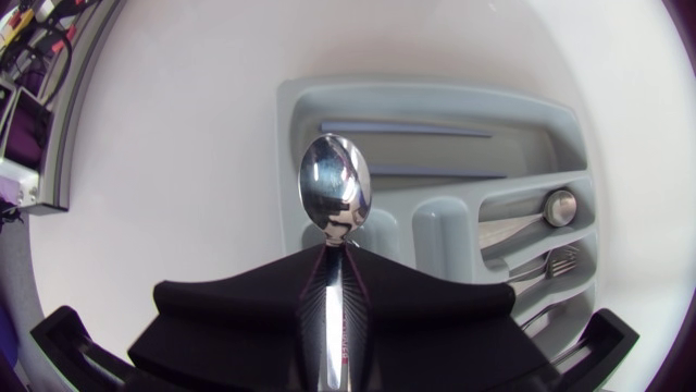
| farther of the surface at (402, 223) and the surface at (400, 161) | surface at (400, 161) |
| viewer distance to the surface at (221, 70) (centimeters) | 18 |
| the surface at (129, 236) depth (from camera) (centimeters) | 14 |
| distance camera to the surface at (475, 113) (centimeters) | 21 |
